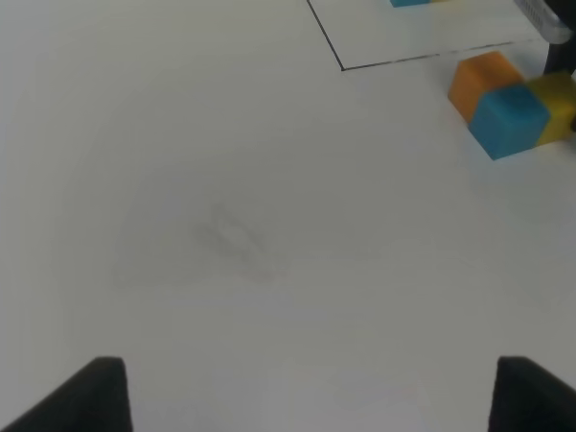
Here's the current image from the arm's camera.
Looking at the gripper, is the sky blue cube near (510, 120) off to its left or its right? right
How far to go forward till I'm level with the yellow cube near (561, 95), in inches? roughly 14.2 in
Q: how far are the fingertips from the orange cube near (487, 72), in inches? roughly 16.4 in
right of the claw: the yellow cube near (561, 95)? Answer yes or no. yes
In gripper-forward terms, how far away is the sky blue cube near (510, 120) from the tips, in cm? roughly 34.3 cm
